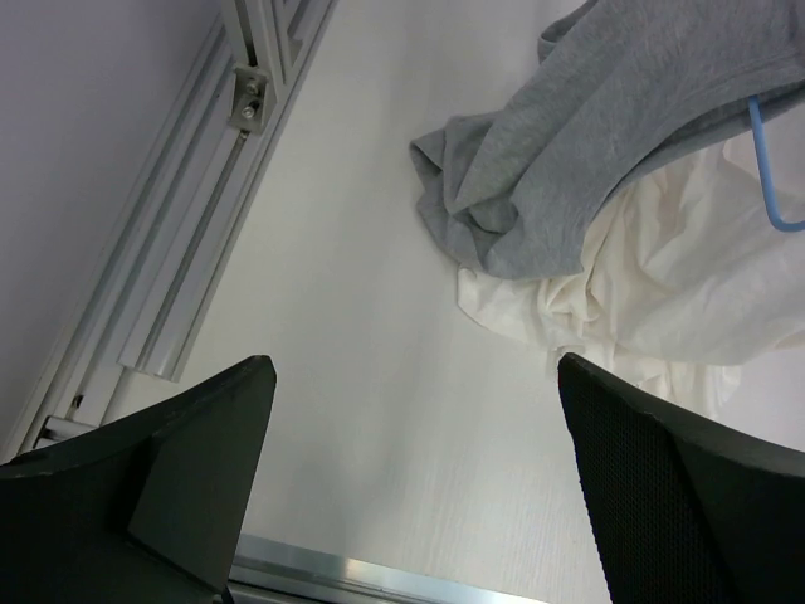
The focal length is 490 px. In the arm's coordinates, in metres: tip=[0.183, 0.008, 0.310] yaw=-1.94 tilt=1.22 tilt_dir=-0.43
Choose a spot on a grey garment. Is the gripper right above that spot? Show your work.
Grey garment: at (647, 82)
Going straight down, the gripper lands at: (362, 439)
Offset right in the image ≈ 0.150 m
Offset up in the image ≈ 0.190 m
Image right, in the arm's axes = (cos(yaw), sin(yaw)) = (cos(-1.94), sin(-1.94)) = (-0.361, -0.933)
Image up, in the arm's axes = (-sin(yaw), cos(yaw)) = (0.933, -0.361)
Move = offset right * image right + offset up * image up = 0.150 * (-0.361, -0.933) + 0.190 * (0.933, -0.361) = (0.123, -0.209) m
New position = tip + move = (0.183, 0.008) + (0.123, -0.209) = (0.306, -0.201) m
Length of the move = sqrt(0.123^2 + (-0.209)^2) = 0.243 m
Lined up (within 0.02 m)? 0.243 >= 0.02, so no
